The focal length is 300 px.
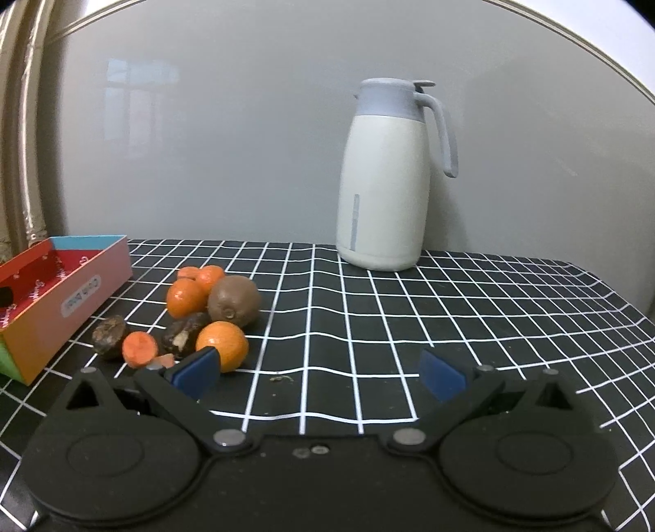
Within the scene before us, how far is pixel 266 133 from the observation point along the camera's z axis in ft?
1.572

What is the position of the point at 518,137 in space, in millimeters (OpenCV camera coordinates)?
(380, -269, 450)

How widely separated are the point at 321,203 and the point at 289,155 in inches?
3.99

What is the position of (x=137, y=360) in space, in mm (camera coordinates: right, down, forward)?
(-147, 66, 205)

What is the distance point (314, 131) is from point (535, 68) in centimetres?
48.1

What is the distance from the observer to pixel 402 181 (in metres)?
0.374

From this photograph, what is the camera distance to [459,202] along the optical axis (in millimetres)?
510

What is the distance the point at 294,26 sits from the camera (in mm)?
397

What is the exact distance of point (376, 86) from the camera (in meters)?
0.339

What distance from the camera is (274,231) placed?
1.791 feet

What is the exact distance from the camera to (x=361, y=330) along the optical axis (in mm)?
292

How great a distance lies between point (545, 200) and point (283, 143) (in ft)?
1.752

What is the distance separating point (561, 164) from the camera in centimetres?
45.8

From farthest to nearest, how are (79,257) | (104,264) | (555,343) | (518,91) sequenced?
1. (518,91)
2. (79,257)
3. (104,264)
4. (555,343)

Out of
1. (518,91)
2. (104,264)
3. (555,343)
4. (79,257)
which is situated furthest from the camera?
(518,91)

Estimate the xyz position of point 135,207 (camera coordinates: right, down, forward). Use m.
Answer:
(-0.384, -0.144, 0.534)

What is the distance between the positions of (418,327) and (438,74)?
1.439 feet

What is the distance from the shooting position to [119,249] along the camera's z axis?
0.329 m

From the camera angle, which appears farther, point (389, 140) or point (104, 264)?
point (389, 140)

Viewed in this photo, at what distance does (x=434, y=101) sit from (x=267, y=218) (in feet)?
1.131

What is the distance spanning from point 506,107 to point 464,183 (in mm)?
183

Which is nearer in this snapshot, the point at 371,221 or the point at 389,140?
the point at 389,140

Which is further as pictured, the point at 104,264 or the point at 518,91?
the point at 518,91
